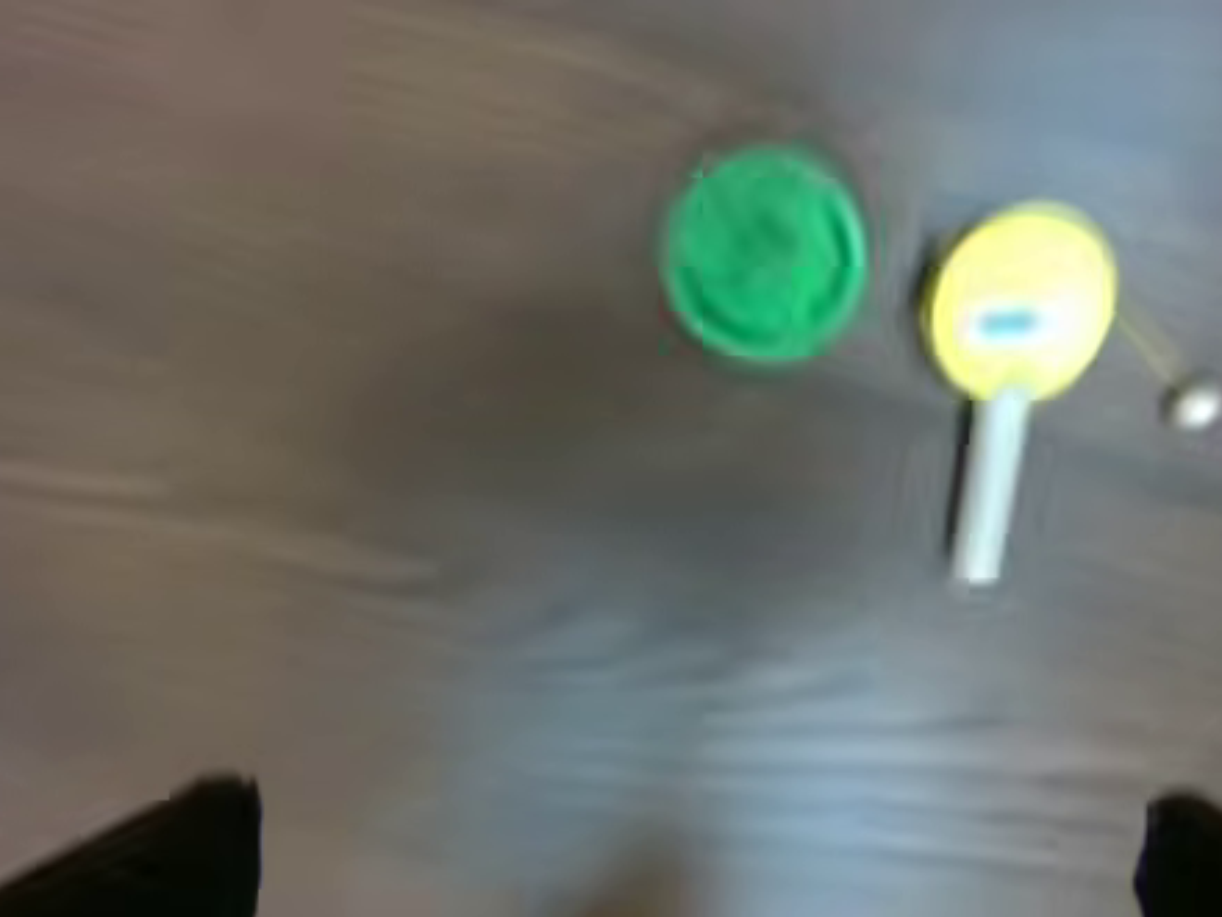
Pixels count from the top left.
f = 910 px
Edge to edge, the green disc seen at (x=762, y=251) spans 55 millimeters.
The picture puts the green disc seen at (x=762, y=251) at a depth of 241 millimeters.
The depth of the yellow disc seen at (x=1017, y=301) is 244 millimeters.
